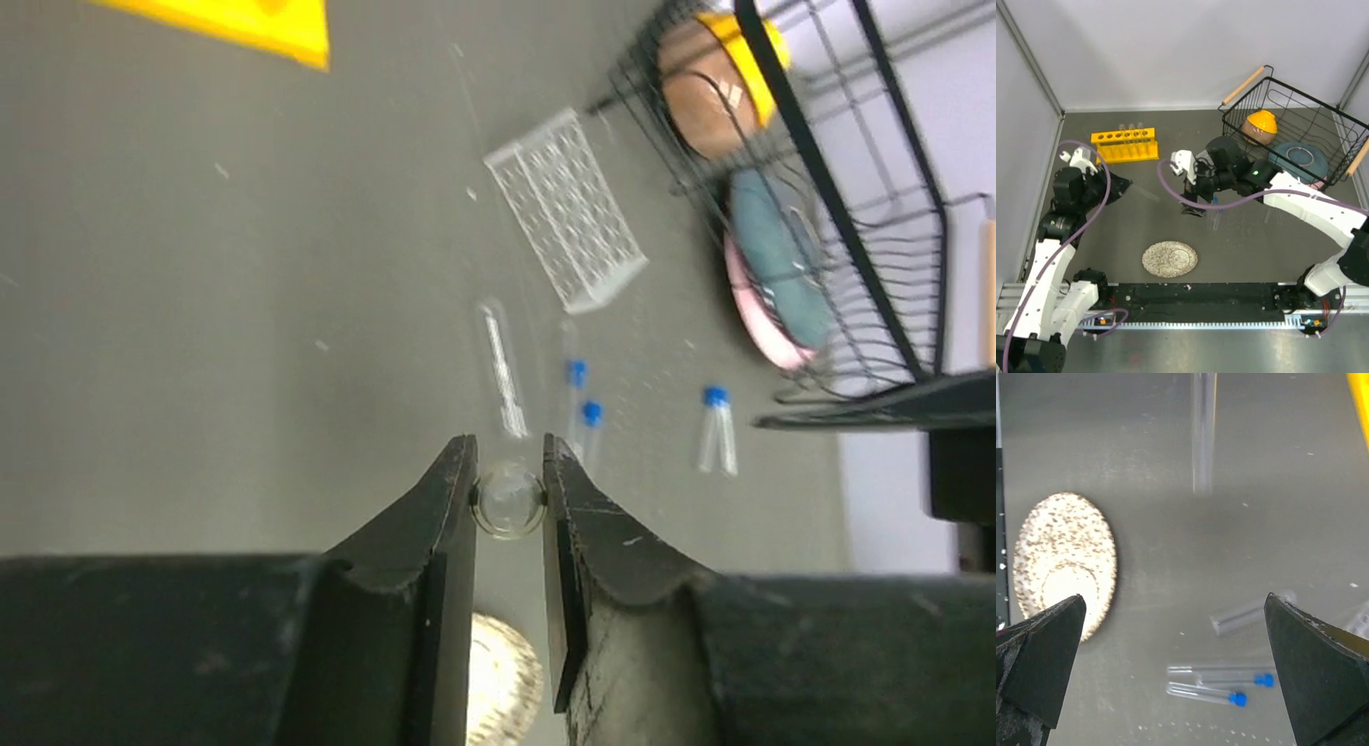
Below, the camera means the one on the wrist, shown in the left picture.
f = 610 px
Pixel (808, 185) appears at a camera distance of 31 in.
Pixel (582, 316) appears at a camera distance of 19 in.
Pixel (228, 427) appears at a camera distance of 12 in.
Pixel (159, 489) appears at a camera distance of 11 in.
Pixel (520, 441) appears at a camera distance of 17 in.
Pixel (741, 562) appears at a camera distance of 24 in.
